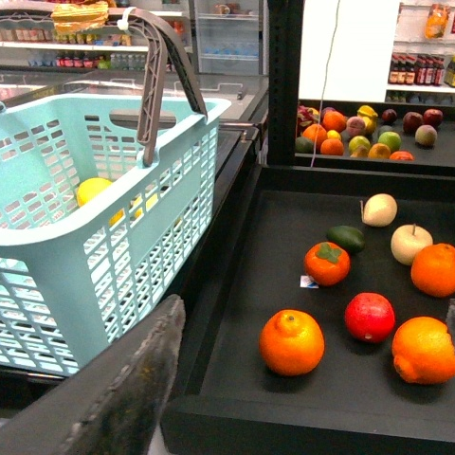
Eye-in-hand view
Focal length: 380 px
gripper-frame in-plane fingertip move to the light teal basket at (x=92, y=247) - left by 15.0 cm, down by 8.2 cm
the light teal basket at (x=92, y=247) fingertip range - 23.4 cm
